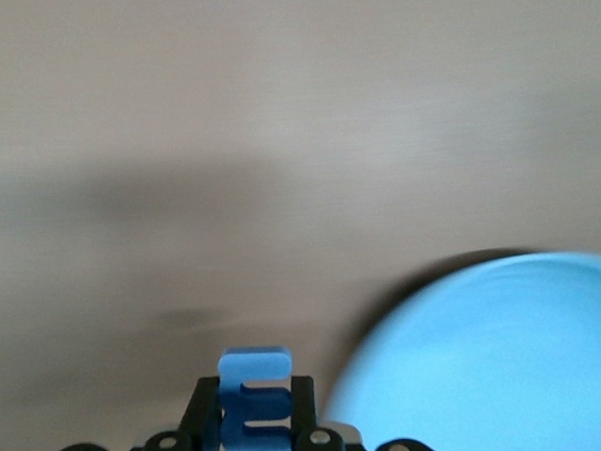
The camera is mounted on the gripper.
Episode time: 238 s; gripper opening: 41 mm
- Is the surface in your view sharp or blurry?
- It's blurry.
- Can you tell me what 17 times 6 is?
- 102
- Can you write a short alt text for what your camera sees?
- A gripper at the bottom edge of the view, with a round blue object partly in frame on a plain greyish surface.
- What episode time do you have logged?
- 238 s
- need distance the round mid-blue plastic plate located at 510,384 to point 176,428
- ~18.5 cm
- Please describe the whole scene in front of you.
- I see a plain, greyish-beige surface with soft shadows and a faint sheen. A round, light blue object that looks like a plate or shallow dish is cut off by the frame at the lower right. At the bottom edge is part of a gripper, with black parts and a blue slotted tip.
